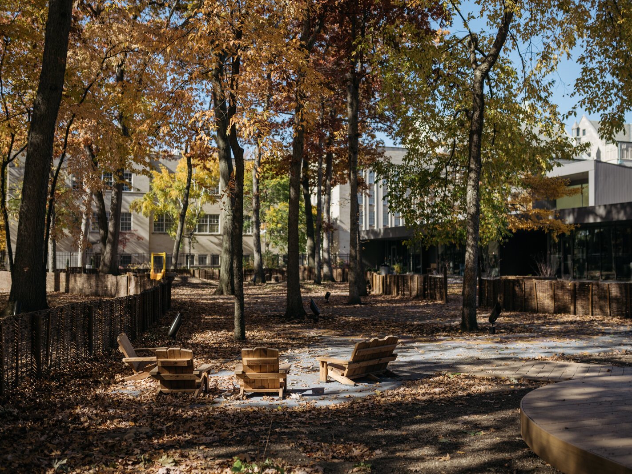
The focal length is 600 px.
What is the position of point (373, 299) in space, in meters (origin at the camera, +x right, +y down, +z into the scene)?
(2.71, 2.97, 28.38)

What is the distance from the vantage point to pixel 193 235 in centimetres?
6354

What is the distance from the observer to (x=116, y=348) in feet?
45.2

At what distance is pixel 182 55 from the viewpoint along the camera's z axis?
50.8ft

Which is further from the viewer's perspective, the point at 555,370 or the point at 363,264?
the point at 363,264

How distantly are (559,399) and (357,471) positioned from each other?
242cm

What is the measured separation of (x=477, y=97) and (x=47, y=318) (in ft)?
40.9

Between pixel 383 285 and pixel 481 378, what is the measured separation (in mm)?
21809

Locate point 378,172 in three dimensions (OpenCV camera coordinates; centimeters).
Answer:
(239, -247, 2305)

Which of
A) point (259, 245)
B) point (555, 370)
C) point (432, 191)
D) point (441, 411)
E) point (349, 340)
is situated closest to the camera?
point (441, 411)

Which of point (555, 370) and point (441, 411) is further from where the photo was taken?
point (555, 370)

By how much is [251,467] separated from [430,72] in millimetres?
14822

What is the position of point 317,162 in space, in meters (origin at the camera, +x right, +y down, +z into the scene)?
(0.13, -5.12, 41.10)

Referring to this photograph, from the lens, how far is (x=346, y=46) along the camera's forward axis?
83.8 ft

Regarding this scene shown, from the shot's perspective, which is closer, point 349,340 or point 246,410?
point 246,410

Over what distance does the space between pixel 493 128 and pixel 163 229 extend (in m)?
51.2

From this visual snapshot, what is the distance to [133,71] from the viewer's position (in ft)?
81.0

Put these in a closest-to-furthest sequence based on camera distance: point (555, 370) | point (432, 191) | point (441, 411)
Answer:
point (441, 411) < point (555, 370) < point (432, 191)

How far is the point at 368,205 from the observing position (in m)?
78.1

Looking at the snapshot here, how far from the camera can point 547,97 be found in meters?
18.7

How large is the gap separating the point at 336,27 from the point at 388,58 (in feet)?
35.7

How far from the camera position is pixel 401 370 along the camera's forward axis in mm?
11058

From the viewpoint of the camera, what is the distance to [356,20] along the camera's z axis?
24.7 m
